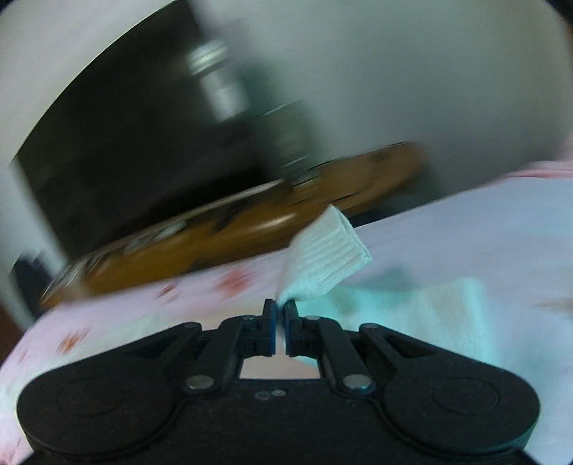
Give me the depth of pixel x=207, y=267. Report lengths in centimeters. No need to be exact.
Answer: 76 cm or so.
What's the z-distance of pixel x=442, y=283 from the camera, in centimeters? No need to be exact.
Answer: That's 25 cm.
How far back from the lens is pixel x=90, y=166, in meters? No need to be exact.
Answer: About 0.80 m.
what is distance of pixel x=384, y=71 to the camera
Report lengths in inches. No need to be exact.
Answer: Roughly 30 in.
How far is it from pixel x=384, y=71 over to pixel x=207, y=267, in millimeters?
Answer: Somewhere around 916 mm.
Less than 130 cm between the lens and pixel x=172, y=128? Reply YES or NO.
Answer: YES
